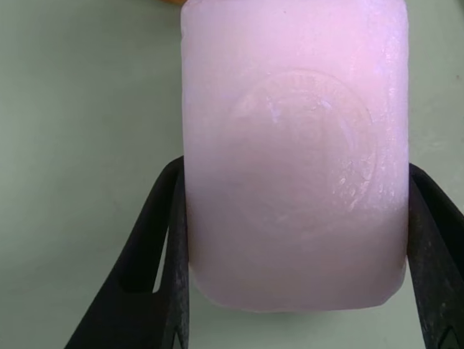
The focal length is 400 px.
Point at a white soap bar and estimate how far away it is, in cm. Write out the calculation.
Pixel: (295, 47)
Endpoints: (184, 149), (407, 145)
Apparent size = √((407 - 184)² + (149 - 145)²) = 223 px
Real size ≈ 6.1 cm
Distance = focal length · real size / apparent size = 400 · 6.1 / 223 = 10.9 cm
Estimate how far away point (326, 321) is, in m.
0.158
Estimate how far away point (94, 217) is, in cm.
16.0
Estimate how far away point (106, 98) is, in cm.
15.5
